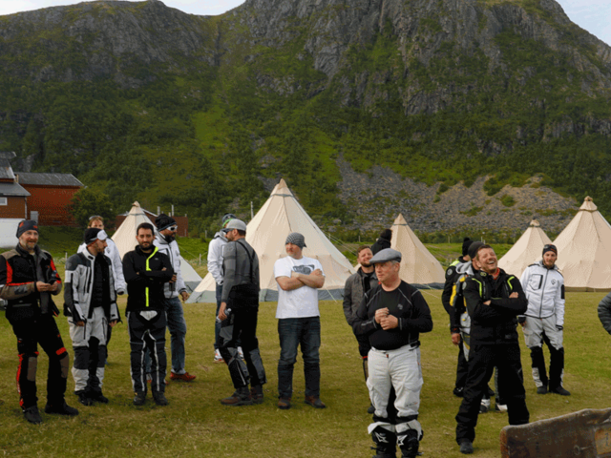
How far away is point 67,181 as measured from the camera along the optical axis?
74486 millimetres

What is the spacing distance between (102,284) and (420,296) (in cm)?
414

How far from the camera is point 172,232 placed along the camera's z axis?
10012 millimetres

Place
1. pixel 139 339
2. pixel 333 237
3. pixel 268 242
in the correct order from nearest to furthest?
pixel 139 339, pixel 268 242, pixel 333 237

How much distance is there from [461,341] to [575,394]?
253cm

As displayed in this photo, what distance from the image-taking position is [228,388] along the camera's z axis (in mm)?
9678

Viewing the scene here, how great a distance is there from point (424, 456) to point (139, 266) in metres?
3.94

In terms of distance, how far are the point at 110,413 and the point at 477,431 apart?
410 cm

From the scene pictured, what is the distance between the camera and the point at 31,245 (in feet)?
25.2

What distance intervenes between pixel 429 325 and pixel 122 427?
363 cm

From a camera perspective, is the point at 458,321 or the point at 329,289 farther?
the point at 329,289

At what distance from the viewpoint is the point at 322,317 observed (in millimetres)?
18279

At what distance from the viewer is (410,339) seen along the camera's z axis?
5.97m

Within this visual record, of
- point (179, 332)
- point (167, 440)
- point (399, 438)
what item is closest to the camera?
point (399, 438)

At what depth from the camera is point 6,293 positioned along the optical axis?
7.40 meters

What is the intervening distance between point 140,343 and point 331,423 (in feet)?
8.23

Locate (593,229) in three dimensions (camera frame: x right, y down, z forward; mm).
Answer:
(11246, 15, 27648)

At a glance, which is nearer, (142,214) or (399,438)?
(399,438)

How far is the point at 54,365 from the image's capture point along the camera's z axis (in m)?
7.84

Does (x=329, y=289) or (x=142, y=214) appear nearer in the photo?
(x=329, y=289)

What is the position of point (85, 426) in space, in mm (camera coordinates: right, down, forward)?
(-2345, 2097, 7587)

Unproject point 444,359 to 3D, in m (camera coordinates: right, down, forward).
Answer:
(2.41, 2.26, 12.34)

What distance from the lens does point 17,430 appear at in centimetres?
730
